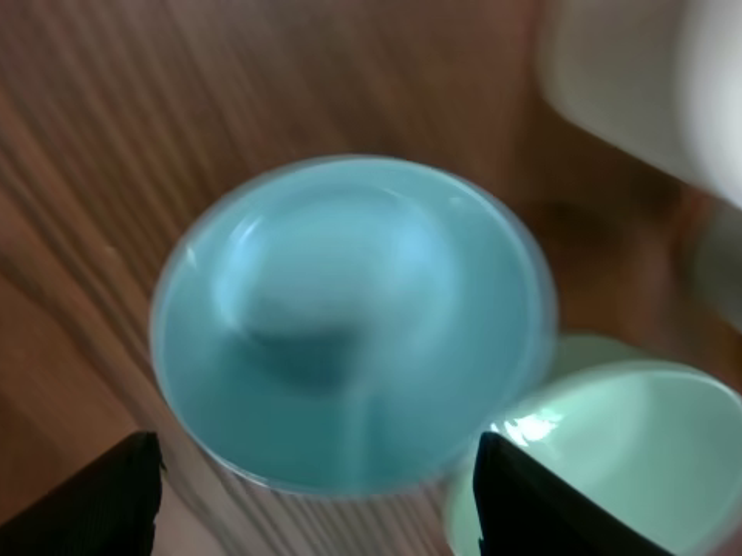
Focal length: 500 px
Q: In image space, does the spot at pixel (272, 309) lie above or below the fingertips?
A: Above
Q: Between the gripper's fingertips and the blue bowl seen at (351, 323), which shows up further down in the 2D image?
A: The gripper's fingertips
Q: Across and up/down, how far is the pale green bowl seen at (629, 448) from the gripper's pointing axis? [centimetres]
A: Right 14.6 cm; down 10.3 cm
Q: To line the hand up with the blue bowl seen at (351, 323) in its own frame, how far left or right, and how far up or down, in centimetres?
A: Right 1.2 cm; down 3.3 cm
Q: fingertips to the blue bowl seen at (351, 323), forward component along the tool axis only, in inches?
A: Approx. 4.1 in
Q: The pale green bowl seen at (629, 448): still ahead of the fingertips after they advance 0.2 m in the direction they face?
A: No
